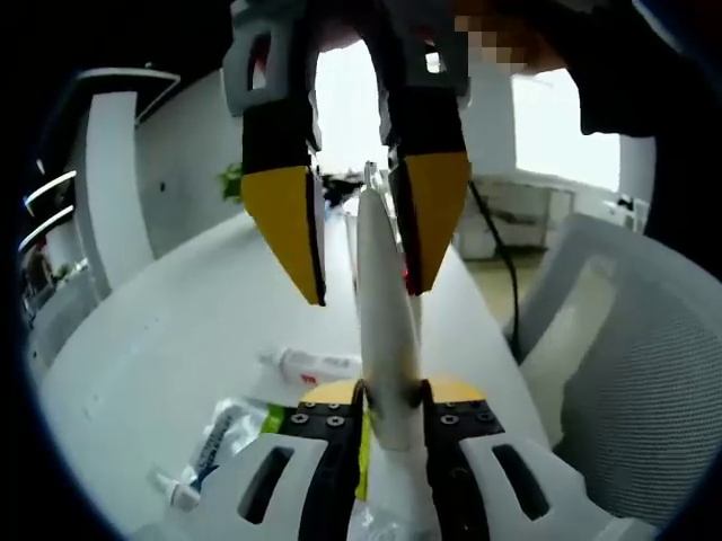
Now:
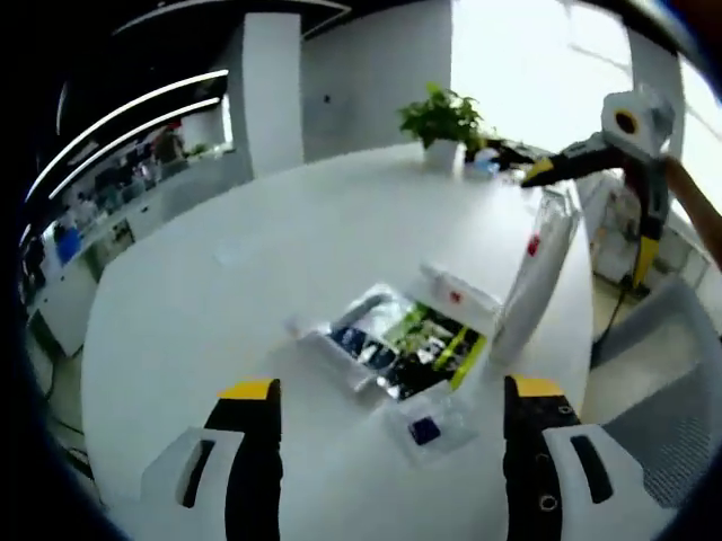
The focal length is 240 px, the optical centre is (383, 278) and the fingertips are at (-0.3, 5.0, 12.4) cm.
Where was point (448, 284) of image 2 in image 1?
[293, 366]
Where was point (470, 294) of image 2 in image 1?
[323, 368]
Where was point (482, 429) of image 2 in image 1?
[430, 524]
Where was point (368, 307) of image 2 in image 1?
[220, 433]
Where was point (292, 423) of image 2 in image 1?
out of view
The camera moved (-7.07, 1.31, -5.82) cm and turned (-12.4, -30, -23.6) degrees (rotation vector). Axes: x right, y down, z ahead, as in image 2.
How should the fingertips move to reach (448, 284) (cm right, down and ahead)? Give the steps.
In image 1: (293, 366)
Lens distortion: too large to triangulate
Estimated depth: about 29.3 cm
Right of the camera: about 8.1 cm
Down from the camera: about 0.8 cm
From the fingertips = (right, down, depth) - fingertips = (8.1, 0.8, 29.3) - (-0.3, 5.0, 12.4) = (8.4, -4.2, 16.9) cm
Would closing now pinch that exact spot? no
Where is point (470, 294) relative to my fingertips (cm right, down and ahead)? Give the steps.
In image 1: (323, 368)
Lens distortion: too large to triangulate
Estimated depth: about 27.4 cm
Right of the camera: about 10.5 cm
Down from the camera: about 2.0 cm
From the fingertips = (right, down, depth) - fingertips = (10.5, 2.0, 27.4) - (-0.3, 5.0, 12.4) = (10.8, -3.0, 15.0) cm
Would closing now pinch that exact spot? no
